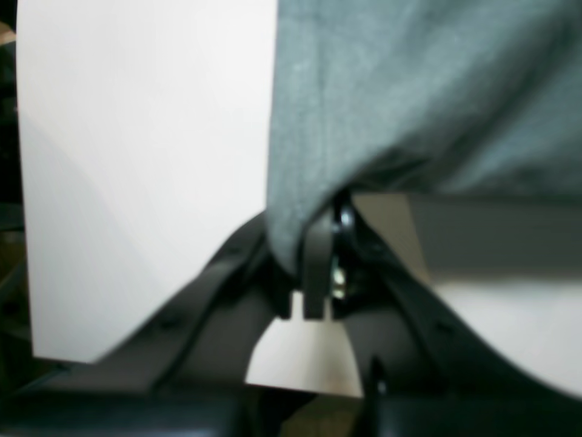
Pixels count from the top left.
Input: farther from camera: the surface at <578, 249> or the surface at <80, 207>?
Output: The surface at <80, 207>
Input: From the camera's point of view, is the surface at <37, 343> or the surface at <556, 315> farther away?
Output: The surface at <37, 343>
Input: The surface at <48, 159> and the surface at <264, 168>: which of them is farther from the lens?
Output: The surface at <48, 159>
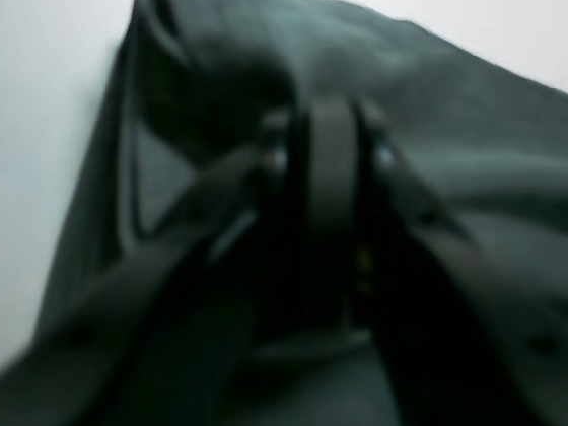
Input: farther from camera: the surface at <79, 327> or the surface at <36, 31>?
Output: The surface at <36, 31>
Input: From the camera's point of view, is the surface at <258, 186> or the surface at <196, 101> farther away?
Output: The surface at <196, 101>
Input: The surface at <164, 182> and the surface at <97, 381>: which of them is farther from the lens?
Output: The surface at <164, 182>
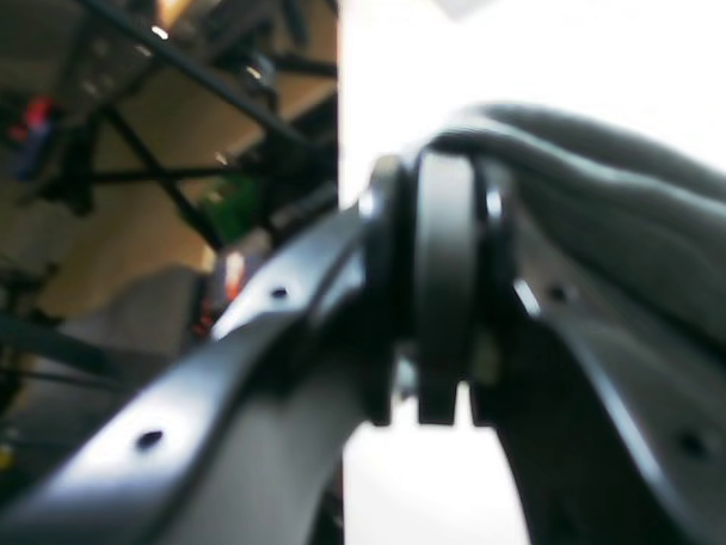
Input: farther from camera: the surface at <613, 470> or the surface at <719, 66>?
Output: The surface at <719, 66>
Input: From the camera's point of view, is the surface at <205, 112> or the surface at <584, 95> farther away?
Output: The surface at <205, 112>
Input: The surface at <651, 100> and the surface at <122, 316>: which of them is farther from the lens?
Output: The surface at <122, 316>
